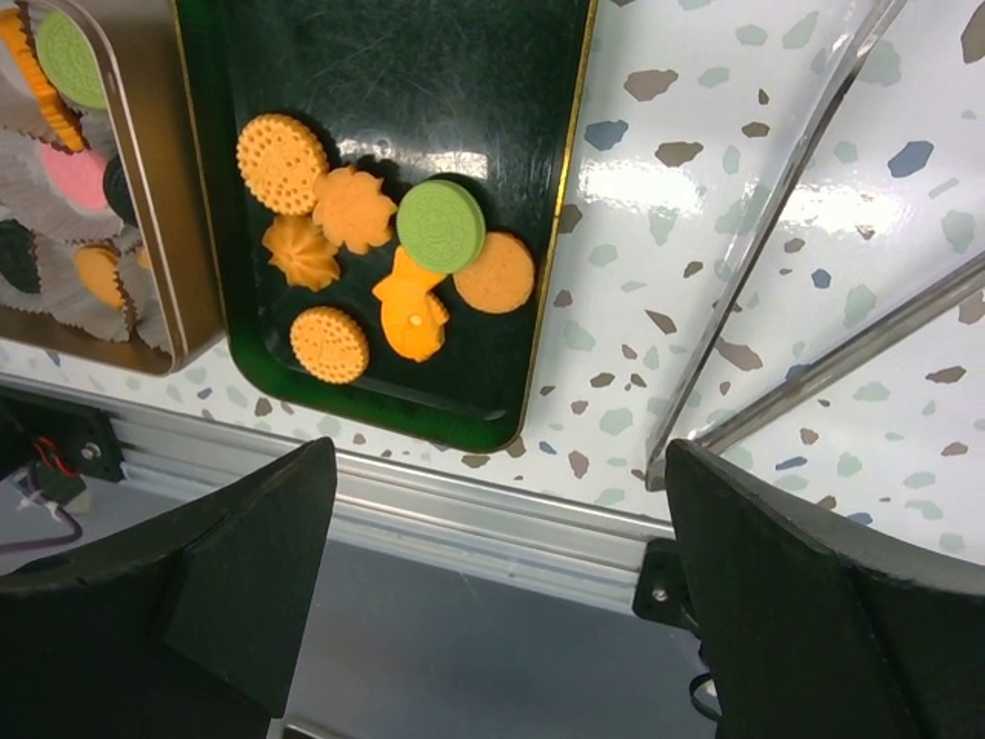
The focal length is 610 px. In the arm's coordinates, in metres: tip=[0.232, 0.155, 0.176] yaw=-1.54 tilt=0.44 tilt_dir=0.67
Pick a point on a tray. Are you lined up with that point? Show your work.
Tray: at (447, 93)
Where the gripper would land: (596, 244)
Error right in the image ≈ -0.070 m
Error up in the image ≈ 0.065 m
Image right, in the arm's axes = (cos(yaw), sin(yaw)) = (cos(-1.54), sin(-1.54)) = (0.031, -1.000)
Image up, in the arm's axes = (-sin(yaw), cos(yaw)) = (1.000, 0.031)
Move = error right * image right + error up * image up = -0.070 * (0.031, -1.000) + 0.065 * (1.000, 0.031) = (0.063, 0.072) m
Goal = tip + move = (0.232, 0.155) + (0.063, 0.072) = (0.295, 0.227) m
Length of the move = sqrt(0.063^2 + 0.072^2) = 0.096 m
Lined up (within 0.02 m)? 0.096 >= 0.02, so no
